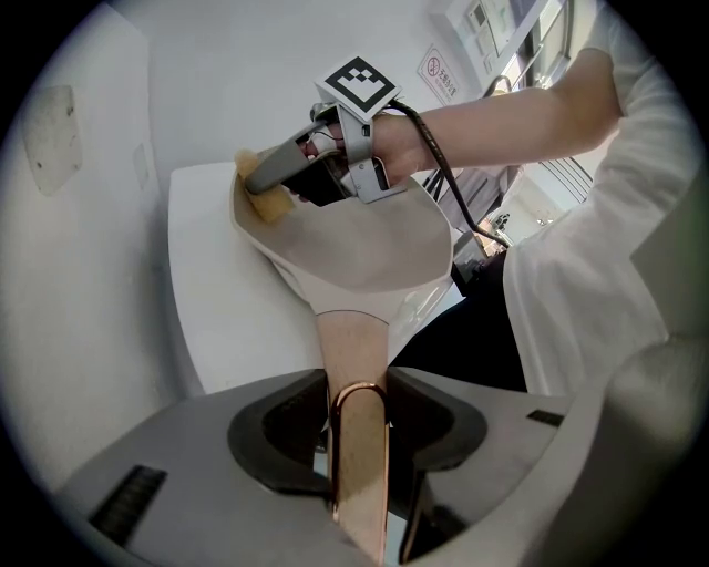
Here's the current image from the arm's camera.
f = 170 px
Question: Please tell me the depth of the point at <379, 410> as seen from the camera. (in cm) Return JSON.
Answer: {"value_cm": 7.9}

Question: If I'm looking through this camera, how far away is the point at <365, 150>? (in cm) Return JSON.
Answer: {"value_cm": 13.7}

Question: Give the 3D distance separating the point at <284, 164> and the point at <379, 410>. (in cm) Return JSON.
Answer: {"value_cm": 21.7}

